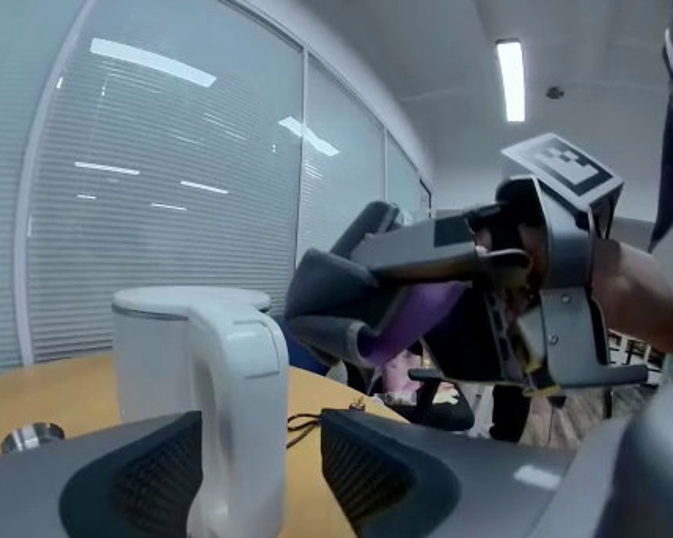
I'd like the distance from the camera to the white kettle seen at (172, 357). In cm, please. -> 10.9 cm
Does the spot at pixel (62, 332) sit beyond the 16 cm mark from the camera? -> yes
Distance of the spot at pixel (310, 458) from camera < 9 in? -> no
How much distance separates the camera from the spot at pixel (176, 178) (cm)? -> 67.8 cm
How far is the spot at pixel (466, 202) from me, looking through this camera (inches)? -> 151.2 in
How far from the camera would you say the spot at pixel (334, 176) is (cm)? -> 146.4 cm
